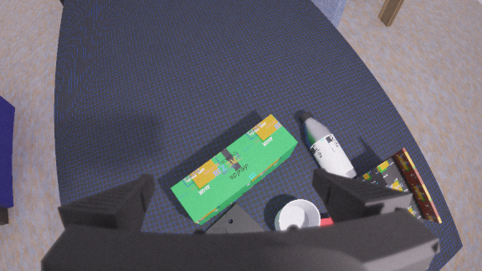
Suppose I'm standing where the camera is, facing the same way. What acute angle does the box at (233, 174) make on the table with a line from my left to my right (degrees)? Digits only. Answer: 39
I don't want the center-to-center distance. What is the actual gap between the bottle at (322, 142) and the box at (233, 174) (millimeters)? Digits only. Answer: 39
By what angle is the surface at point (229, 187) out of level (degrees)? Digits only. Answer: 0
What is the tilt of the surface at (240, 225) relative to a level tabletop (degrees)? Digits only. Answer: 0
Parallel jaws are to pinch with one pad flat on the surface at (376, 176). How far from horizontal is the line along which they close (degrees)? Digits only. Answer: 0
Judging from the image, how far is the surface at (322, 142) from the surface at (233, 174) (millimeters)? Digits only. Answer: 188
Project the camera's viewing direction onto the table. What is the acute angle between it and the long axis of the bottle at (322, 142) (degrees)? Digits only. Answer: 27
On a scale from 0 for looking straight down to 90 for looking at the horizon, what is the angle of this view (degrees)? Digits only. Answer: 23
